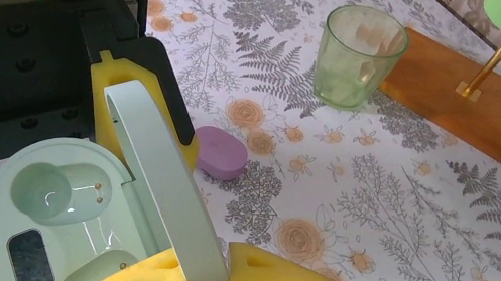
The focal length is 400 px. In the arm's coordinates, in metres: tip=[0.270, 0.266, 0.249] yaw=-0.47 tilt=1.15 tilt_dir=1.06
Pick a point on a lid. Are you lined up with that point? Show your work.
Lid: at (162, 175)
Going straight down, the gripper lands at: (210, 265)
Gap right in the image ≈ -0.012 m
Gap up in the image ≈ 0.006 m
Image right, in the arm's axes = (cos(yaw), sin(yaw)) = (cos(-0.47), sin(-0.47)) = (0.892, -0.453)
Image up, in the arm's axes = (-sin(yaw), cos(yaw)) = (0.453, 0.892)
Move = gap right · image right + gap up · image up = -0.012 · (0.892, -0.453) + 0.006 · (0.453, 0.892) = (-0.008, 0.011) m
Goal = tip + move = (0.270, 0.266) + (-0.008, 0.011) = (0.262, 0.277) m
Distance to move = √((-0.008)² + 0.011²) = 0.014 m
Lined up (within 0.02 m)? 0.014 < 0.02, so yes
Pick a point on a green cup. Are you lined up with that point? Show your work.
Green cup: at (365, 55)
Going straight down, the gripper lands at: (210, 265)
Gap right in the image ≈ 0.165 m
Gap up in the image ≈ 0.247 m
Image right, in the arm's axes = (cos(yaw), sin(yaw)) = (cos(-0.47), sin(-0.47)) = (0.892, -0.453)
Image up, in the arm's axes = (-sin(yaw), cos(yaw)) = (0.453, 0.892)
Move = gap right · image right + gap up · image up = 0.165 · (0.892, -0.453) + 0.247 · (0.453, 0.892) = (0.259, 0.146) m
Goal = tip + move = (0.270, 0.266) + (0.259, 0.146) = (0.529, 0.412) m
Distance to move = √(0.259² + 0.146²) = 0.297 m
Lined up (within 0.02 m)? 0.297 ≥ 0.02, so no
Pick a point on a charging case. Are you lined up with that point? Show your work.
Charging case: at (51, 226)
Going straight down, the gripper lands at: (210, 265)
Gap right in the image ≈ -0.040 m
Gap up in the image ≈ 0.010 m
Image right, in the arm's axes = (cos(yaw), sin(yaw)) = (cos(-0.47), sin(-0.47)) = (0.892, -0.453)
Image up, in the arm's axes = (-sin(yaw), cos(yaw)) = (0.453, 0.892)
Move = gap right · image right + gap up · image up = -0.040 · (0.892, -0.453) + 0.010 · (0.453, 0.892) = (-0.031, 0.027) m
Goal = tip + move = (0.270, 0.266) + (-0.031, 0.027) = (0.239, 0.293) m
Distance to move = √((-0.031)² + 0.027²) = 0.041 m
Lined up (within 0.02 m)? 0.041 ≥ 0.02, so no
